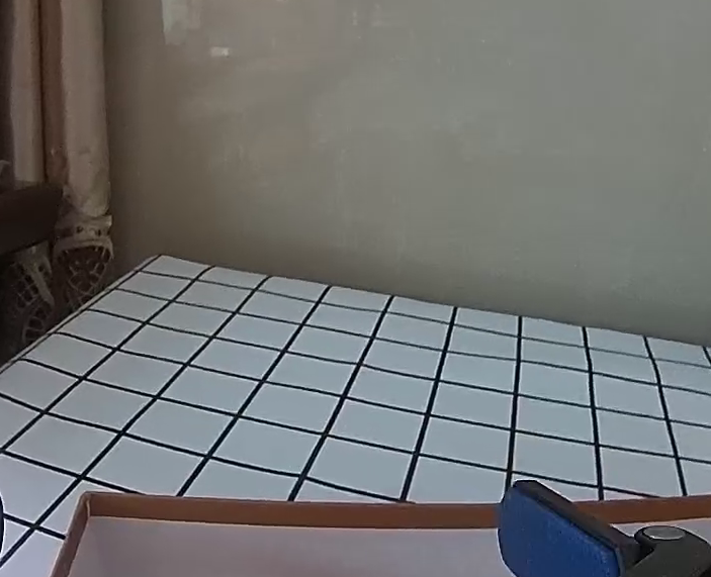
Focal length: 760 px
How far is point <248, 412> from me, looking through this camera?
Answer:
39.3 centimetres
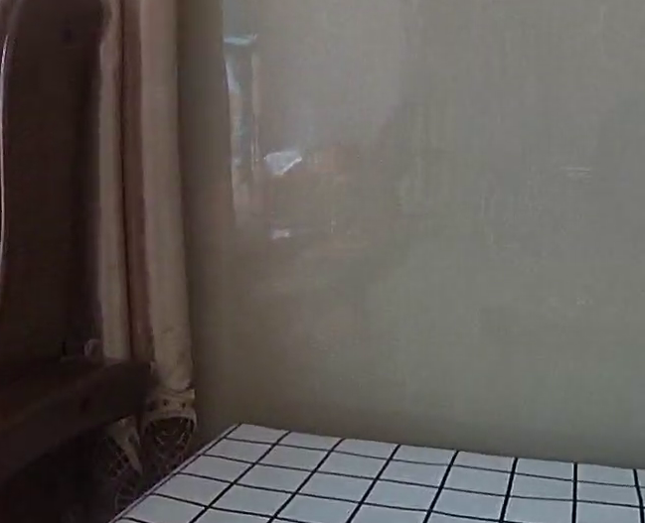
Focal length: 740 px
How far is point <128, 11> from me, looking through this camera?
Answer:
61.0 centimetres
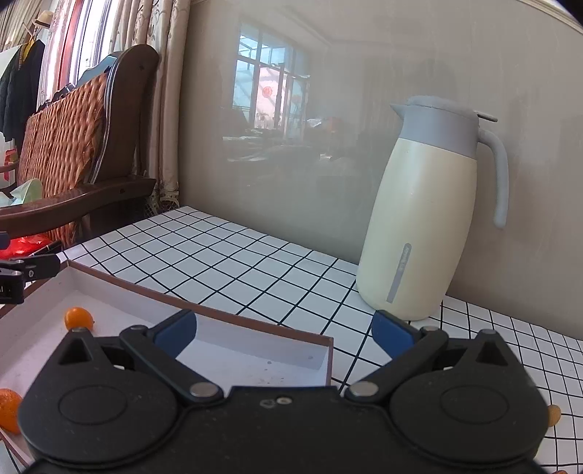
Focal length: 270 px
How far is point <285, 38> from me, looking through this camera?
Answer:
40.0 centimetres
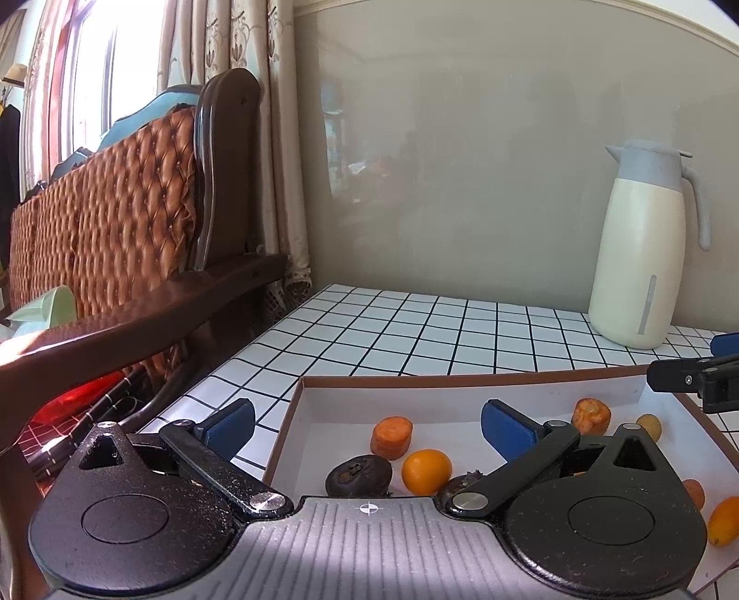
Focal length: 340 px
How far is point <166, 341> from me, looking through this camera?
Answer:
34.9 centimetres
